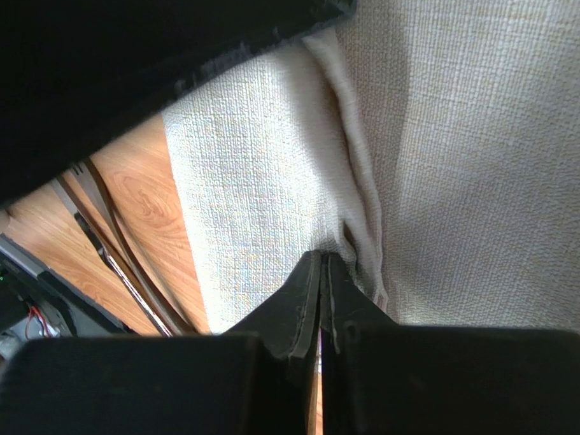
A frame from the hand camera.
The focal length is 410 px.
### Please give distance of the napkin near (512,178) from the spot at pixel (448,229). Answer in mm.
Approximately 23 mm.

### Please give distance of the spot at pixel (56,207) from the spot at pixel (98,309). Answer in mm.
Approximately 144 mm.

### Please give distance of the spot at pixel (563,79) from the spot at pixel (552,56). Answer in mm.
Approximately 5 mm.

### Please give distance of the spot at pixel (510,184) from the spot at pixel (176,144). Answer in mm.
Approximately 109 mm.

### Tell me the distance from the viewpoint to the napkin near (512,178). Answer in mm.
Approximately 94 mm.

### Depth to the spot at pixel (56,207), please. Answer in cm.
Approximately 31.1 cm.

